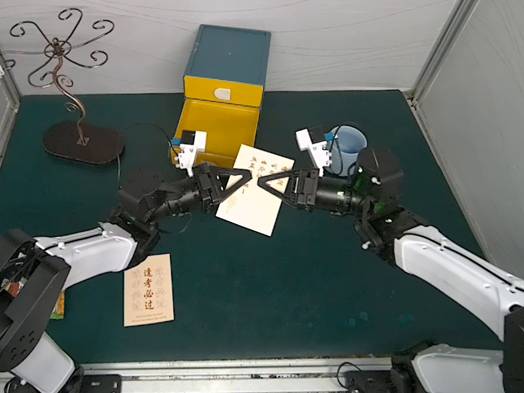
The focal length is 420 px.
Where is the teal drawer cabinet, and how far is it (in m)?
(223, 53), 1.027 m
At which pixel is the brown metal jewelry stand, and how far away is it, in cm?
(84, 142), 111.2 cm
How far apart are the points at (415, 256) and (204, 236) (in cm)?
32.5
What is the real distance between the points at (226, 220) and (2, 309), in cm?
38.0
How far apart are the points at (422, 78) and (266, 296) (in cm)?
78.0
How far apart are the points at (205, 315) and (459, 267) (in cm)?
48.3
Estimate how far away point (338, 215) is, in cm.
70.9
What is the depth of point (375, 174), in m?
0.625
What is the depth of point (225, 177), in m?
0.754
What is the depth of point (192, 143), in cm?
76.1
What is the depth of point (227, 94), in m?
0.978
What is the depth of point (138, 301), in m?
0.865
